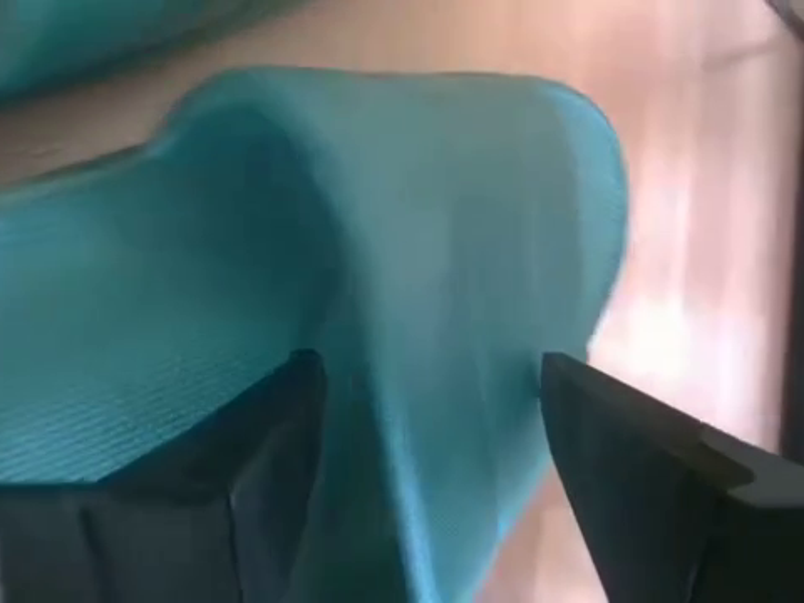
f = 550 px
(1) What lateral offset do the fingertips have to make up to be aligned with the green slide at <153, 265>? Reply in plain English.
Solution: In the left-right direction, the green slide at <153, 265> is displaced from the claw by 5.3 centimeters left.
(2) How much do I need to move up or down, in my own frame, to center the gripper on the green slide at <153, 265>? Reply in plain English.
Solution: In the wrist camera image, the vertical offset of the green slide at <153, 265> from the gripper's pointing line is 2.6 centimeters up.
